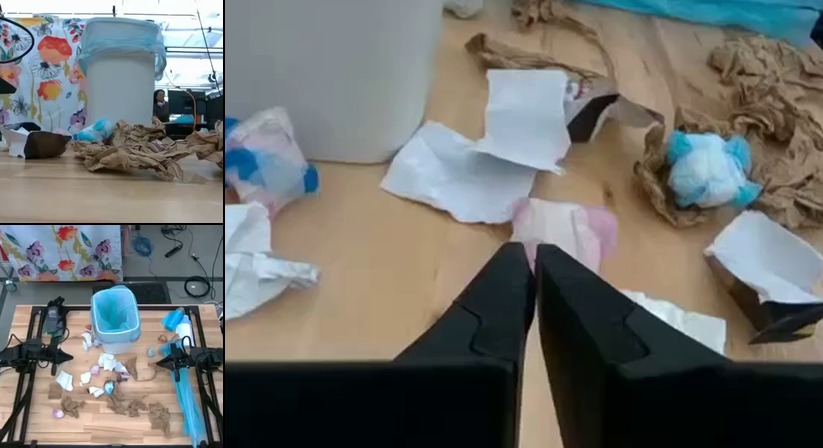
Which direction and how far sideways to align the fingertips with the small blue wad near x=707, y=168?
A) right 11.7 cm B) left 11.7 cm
A)

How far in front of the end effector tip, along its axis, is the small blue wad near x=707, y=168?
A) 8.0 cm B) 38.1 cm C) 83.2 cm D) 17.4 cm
D)

